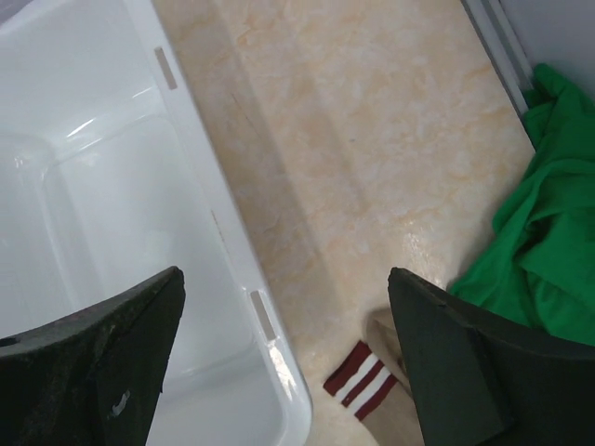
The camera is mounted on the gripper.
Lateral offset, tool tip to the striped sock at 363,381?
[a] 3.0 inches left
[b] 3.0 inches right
b
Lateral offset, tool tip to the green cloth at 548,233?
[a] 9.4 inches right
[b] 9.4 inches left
a
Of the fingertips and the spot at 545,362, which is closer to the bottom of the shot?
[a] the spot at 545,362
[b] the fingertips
a
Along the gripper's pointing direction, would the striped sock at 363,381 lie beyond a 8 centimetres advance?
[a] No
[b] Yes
a
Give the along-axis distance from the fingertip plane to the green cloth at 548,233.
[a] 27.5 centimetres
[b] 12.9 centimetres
b
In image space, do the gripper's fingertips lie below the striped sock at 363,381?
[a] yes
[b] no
b
